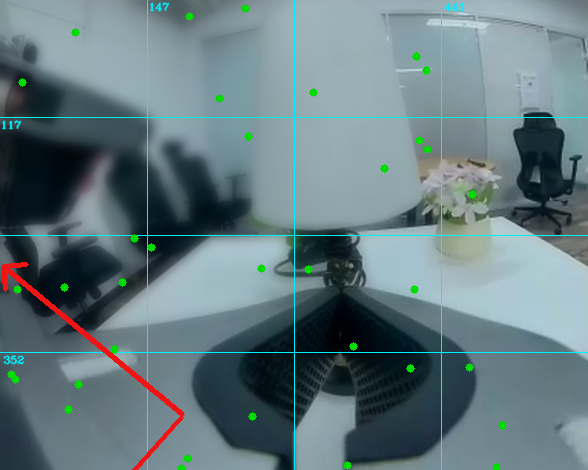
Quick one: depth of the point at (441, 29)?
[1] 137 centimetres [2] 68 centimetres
[1]

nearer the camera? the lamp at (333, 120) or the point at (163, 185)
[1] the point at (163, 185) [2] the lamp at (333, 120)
[2]

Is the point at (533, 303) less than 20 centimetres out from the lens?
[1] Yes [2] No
[2]

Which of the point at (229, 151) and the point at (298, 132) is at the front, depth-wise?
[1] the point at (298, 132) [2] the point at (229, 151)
[1]

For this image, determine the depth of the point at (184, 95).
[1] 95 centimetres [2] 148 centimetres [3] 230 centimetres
[3]

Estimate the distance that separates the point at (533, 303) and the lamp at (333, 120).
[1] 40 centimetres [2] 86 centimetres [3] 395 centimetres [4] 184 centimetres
[1]

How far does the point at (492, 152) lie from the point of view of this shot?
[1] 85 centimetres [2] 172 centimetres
[2]

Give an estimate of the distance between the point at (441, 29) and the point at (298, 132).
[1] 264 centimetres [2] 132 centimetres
[1]

